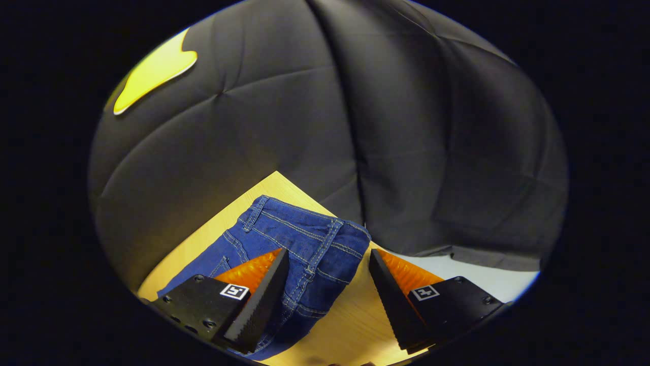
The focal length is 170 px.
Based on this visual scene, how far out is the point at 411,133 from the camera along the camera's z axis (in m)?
0.336

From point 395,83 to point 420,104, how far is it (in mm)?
80

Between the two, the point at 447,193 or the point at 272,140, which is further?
the point at 447,193

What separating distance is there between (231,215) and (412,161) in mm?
436

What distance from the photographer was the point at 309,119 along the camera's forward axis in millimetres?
317

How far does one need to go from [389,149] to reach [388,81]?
0.199 metres

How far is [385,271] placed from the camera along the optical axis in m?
0.097

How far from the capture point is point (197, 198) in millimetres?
221

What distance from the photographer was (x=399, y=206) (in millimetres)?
493

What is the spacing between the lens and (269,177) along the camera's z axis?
0.313 meters

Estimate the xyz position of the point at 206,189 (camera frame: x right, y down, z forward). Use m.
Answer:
(-0.210, 0.005, 0.229)

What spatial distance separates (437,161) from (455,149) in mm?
66

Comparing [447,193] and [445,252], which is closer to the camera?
[447,193]

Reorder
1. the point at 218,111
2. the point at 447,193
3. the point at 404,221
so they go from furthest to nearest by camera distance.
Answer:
the point at 404,221 > the point at 447,193 > the point at 218,111

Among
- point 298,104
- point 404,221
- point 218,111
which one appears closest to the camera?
point 218,111

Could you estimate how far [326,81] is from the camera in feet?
0.958

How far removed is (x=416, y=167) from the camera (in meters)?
0.386

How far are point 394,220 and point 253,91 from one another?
1.934ft

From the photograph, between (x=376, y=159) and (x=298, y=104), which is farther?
(x=376, y=159)

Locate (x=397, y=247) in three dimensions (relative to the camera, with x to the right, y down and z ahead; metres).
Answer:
(0.320, 0.305, 0.630)

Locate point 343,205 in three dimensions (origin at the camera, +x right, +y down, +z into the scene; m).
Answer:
(0.056, 0.070, 0.531)

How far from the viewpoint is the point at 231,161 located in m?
0.244

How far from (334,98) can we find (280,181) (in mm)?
252
